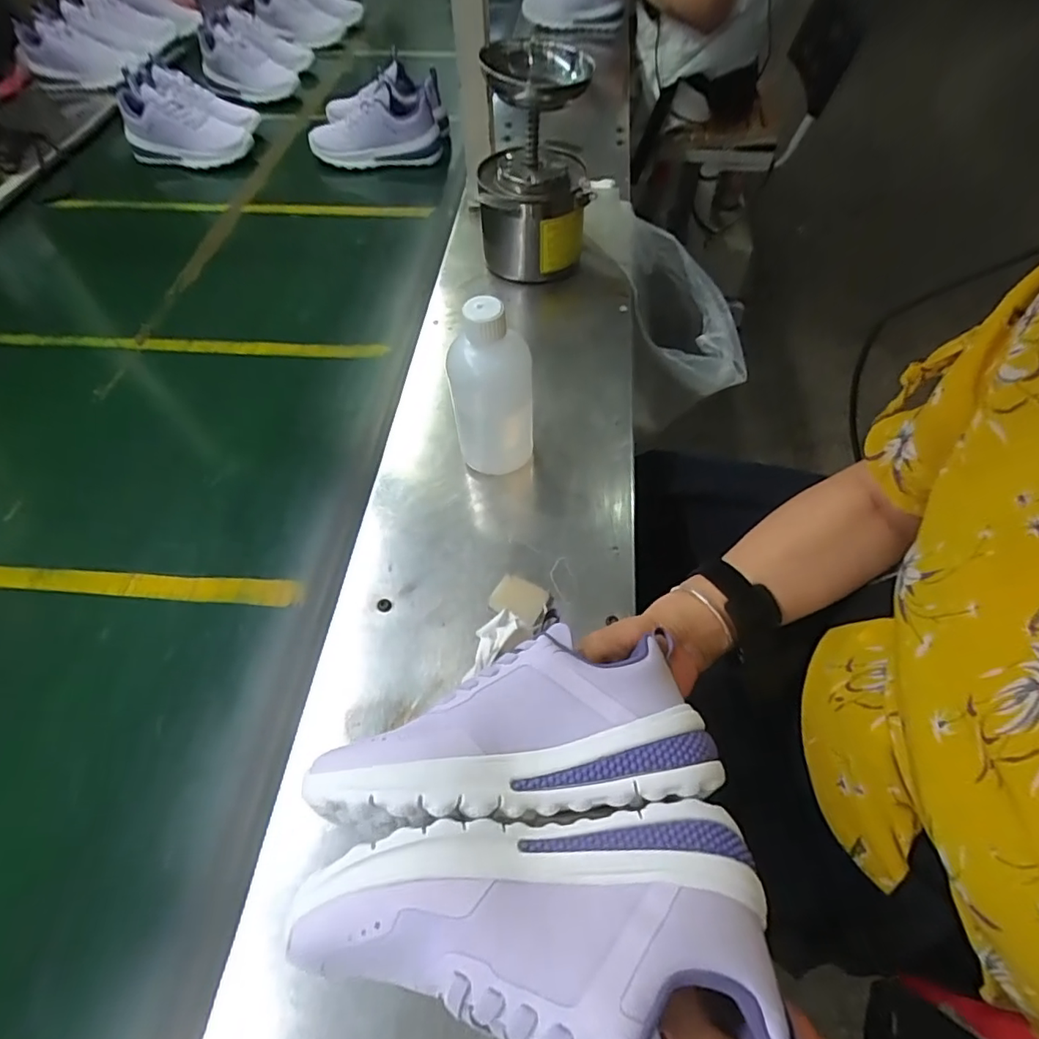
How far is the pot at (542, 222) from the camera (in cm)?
76.1
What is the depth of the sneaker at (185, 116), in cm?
96.1
